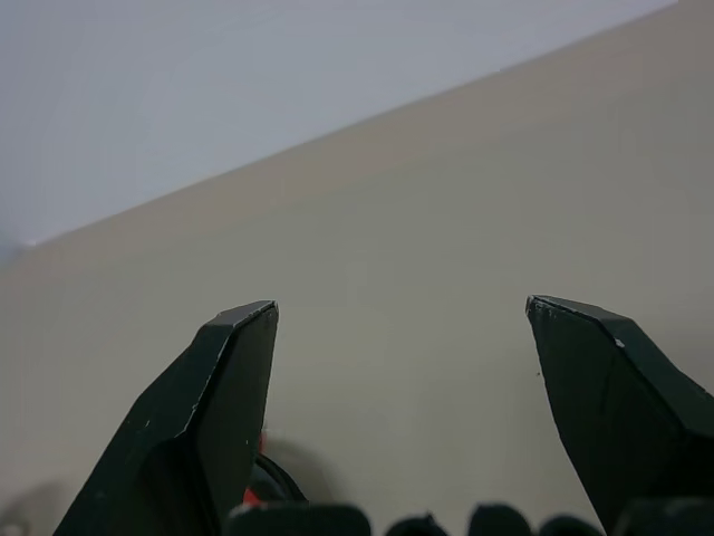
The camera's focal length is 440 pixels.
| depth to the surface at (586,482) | 8 centimetres |
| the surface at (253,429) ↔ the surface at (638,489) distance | 6 centimetres |
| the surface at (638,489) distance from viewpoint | 6 centimetres |
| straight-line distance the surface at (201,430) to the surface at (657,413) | 6 centimetres |
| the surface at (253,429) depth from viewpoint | 8 centimetres |
